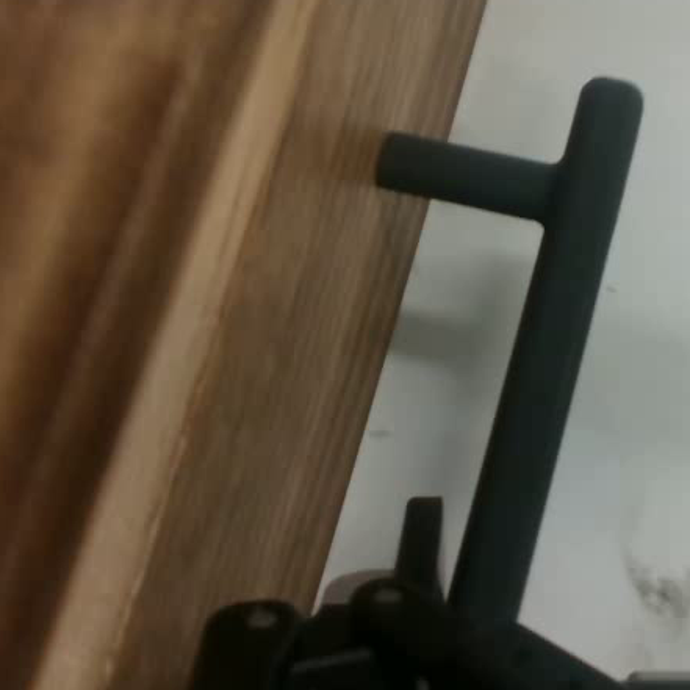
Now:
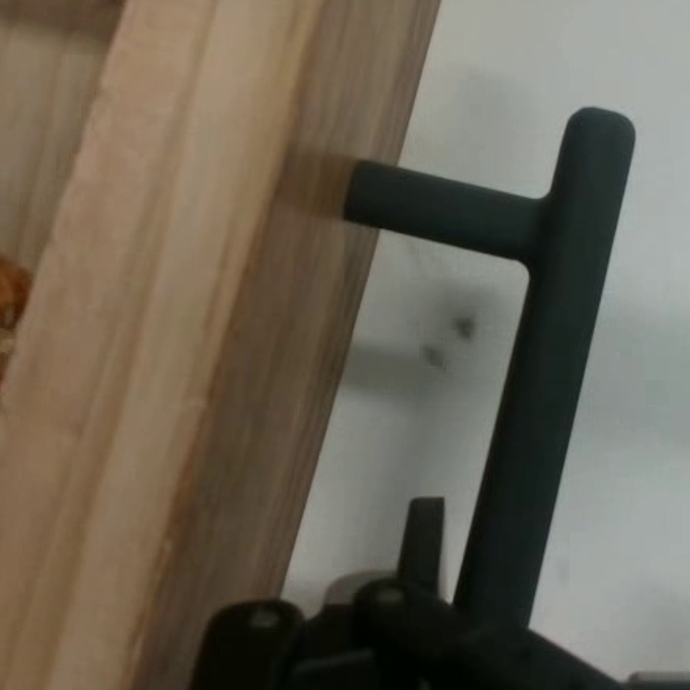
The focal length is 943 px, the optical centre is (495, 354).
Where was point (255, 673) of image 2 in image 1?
on the gripper
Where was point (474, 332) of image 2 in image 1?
out of view
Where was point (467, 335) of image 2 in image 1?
out of view
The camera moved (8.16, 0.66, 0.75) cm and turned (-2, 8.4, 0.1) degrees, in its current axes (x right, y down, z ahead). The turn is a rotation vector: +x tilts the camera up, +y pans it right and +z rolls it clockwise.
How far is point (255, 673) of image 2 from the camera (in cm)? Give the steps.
In image 1: it moves with the camera, so can't triangulate
Depth ≈ 11.1 cm
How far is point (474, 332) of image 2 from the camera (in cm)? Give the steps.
In image 1: out of view, so can't triangulate
Depth ≈ 26.3 cm
